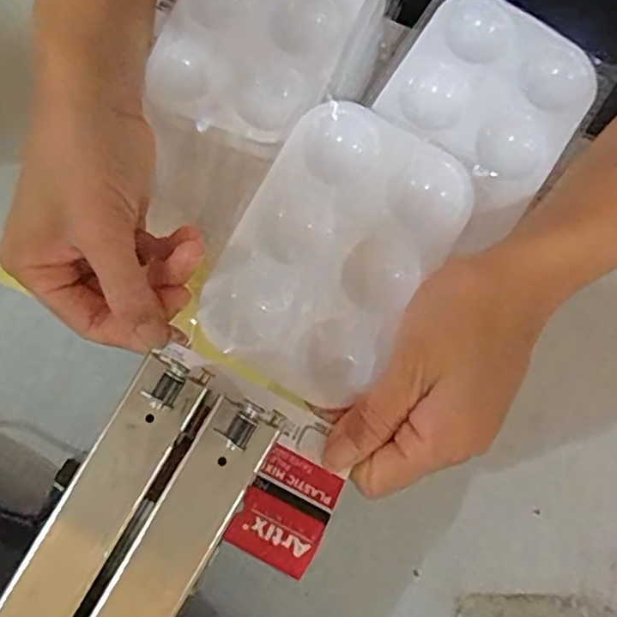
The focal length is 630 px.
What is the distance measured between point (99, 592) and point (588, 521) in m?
0.252

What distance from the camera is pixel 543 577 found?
335mm

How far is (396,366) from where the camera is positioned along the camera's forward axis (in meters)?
0.254

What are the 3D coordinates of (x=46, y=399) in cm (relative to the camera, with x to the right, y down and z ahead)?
(-14.2, 4.9, 32.9)

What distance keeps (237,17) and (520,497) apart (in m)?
0.281

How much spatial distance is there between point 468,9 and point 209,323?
0.643 ft

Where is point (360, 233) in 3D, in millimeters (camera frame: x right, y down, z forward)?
(22, -32, 277)

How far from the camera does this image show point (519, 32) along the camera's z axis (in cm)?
31.1

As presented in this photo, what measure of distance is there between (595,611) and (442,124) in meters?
0.253

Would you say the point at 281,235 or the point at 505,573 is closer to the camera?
the point at 281,235

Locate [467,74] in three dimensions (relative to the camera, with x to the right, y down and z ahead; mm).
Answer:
(74, -111, 308)

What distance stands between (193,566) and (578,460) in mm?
222

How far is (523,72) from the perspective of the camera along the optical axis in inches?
12.22

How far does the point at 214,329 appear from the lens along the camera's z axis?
0.269 metres

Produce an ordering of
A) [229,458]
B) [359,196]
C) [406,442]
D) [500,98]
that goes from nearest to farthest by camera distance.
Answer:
[229,458] → [406,442] → [359,196] → [500,98]

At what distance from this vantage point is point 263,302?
27.2 cm

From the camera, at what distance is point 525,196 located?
0.305 metres

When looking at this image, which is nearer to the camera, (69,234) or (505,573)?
(69,234)

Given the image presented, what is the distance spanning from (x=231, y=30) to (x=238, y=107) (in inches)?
1.73

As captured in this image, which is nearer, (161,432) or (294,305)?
(161,432)

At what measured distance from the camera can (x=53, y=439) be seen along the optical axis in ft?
1.065

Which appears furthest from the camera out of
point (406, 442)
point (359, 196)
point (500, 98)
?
point (500, 98)

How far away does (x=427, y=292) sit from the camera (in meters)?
0.258
